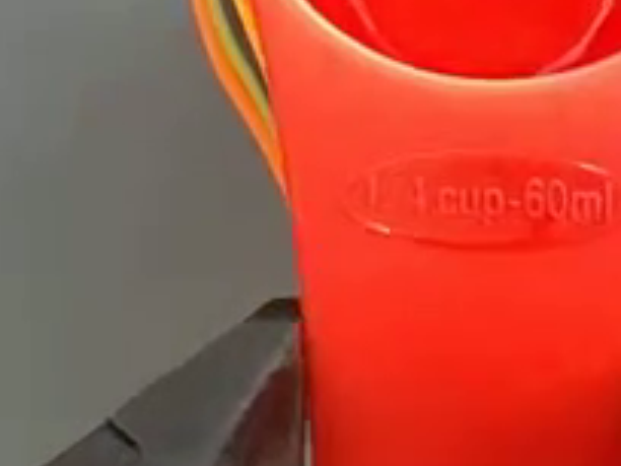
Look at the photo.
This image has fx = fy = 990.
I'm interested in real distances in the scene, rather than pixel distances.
The Euclidean distance from the spot at <348, 330> to the spot at <357, 16> measures four centimetres.
Straight-line distance, the spot at <579, 357> to the spot at <482, 336>: one centimetre.
The estimated distance from the spot at <77, 22> to the spot at <168, 251> is five centimetres.
The spot at <579, 357> lies at roughly nine centimetres from the camera.
The estimated depth of the spot at <235, 409> from the camera is eight centimetres.
The z-distance from the camera to the spot at <482, 336> is nine centimetres.
